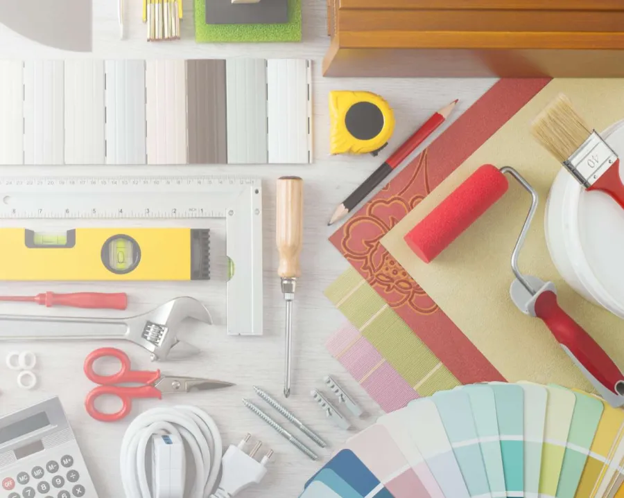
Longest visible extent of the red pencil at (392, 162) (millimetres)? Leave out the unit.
170
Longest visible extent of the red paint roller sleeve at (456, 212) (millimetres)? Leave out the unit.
108
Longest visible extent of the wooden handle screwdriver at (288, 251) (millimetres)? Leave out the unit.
204
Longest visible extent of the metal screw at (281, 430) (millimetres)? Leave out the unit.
90
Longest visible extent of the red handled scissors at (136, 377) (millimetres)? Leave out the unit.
136
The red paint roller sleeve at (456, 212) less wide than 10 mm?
No.
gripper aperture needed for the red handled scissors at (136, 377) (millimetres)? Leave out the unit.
58
